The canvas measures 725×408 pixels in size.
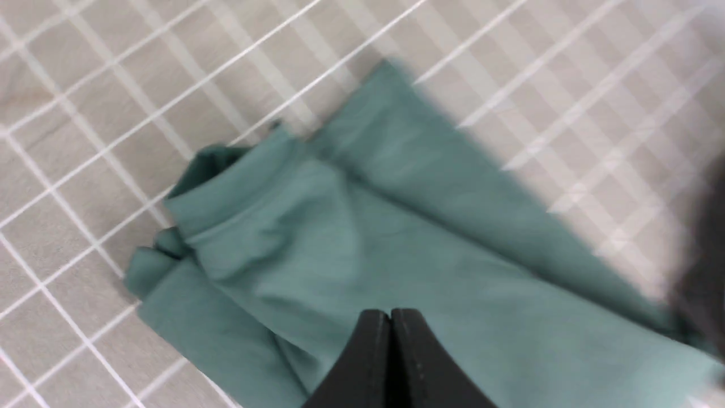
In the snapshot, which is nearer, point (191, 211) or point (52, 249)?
point (191, 211)

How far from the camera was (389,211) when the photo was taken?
0.323m

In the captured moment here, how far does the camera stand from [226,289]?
293mm

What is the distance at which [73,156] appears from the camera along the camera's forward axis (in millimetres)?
341

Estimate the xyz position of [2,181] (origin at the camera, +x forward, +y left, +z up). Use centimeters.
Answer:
(33.2, 23.9, 2.1)

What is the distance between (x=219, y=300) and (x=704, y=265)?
331 mm

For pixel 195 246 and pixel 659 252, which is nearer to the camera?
pixel 195 246

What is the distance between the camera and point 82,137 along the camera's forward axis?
1.130ft

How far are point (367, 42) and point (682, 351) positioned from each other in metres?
0.292

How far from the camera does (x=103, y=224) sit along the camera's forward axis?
1.095ft

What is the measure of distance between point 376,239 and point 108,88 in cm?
21.4

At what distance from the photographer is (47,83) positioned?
1.151ft

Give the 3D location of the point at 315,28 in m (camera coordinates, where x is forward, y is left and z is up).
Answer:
(0.383, 0.043, 0.138)

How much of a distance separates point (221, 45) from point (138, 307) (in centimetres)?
19.2

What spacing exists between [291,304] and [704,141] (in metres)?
0.333

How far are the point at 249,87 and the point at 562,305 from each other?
255 mm

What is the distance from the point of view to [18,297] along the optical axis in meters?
0.318

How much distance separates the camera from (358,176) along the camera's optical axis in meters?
0.334

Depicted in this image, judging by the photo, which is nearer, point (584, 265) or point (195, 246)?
point (195, 246)

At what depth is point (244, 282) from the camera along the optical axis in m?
0.291

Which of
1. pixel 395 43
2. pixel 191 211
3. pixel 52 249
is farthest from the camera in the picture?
pixel 395 43

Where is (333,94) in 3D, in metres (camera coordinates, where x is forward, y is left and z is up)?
(0.373, 0.029, 0.087)

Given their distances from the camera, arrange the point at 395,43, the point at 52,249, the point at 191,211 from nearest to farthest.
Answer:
the point at 191,211
the point at 52,249
the point at 395,43
